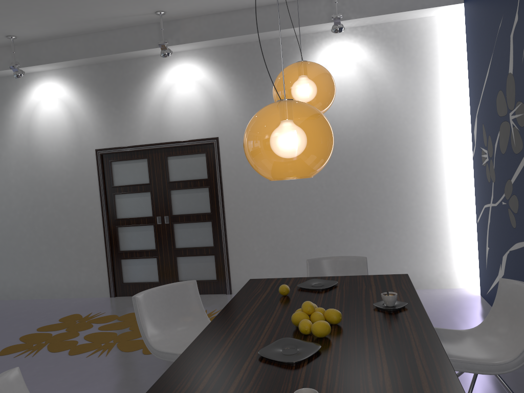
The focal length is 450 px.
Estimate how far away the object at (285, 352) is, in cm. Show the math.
Edges: (258, 353), (320, 345)
Physical size ~ 26.9 cm
Size in pixels = sqrt((320 - 258)**2 + (353 - 345)**2) = 63 px
Distance = focal length * physical size / size in pixels = 450 * 26.9 / 63 = 192.1 cm
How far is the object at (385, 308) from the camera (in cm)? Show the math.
Edges: (373, 304), (406, 305)
Physical size ~ 18.1 cm
Size in pixels = sqrt((406 - 373)**2 + (305 - 304)**2) = 33 px
Distance = focal length * physical size / size in pixels = 450 * 18.1 / 33 = 246.8 cm
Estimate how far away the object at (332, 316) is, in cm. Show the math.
Edges: (323, 315), (341, 315)
Physical size ~ 9.0 cm
Size in pixels = 341 - 323 = 18 px
Distance = focal length * physical size / size in pixels = 450 * 9.0 / 18 = 225.0 cm
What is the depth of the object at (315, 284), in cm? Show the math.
Edges: (298, 284), (336, 284)
Physical size ~ 25.2 cm
Size in pixels = 336 - 298 = 38 px
Distance = focal length * physical size / size in pixels = 450 * 25.2 / 38 = 298.4 cm
